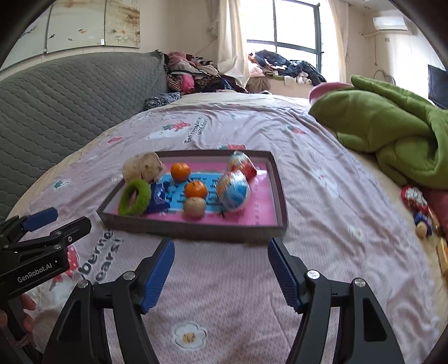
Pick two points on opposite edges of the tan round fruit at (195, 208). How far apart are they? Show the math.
True size ≈ 3.4 cm
Opposite edges: (183, 207), (205, 209)
Size in the image = √((205 - 183)² + (209 - 207)²) = 22 px
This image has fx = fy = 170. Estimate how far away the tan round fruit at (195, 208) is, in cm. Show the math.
Distance from the camera = focal length × true size / size in the image = 170 × 3.4 / 22 = 26.3 cm
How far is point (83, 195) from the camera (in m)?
0.310
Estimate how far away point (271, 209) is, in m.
0.261
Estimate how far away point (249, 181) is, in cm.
28.3
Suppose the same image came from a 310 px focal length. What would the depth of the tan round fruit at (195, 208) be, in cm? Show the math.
Distance from the camera = focal length × true size / size in the image = 310 × 3.4 / 22 = 47.9 cm
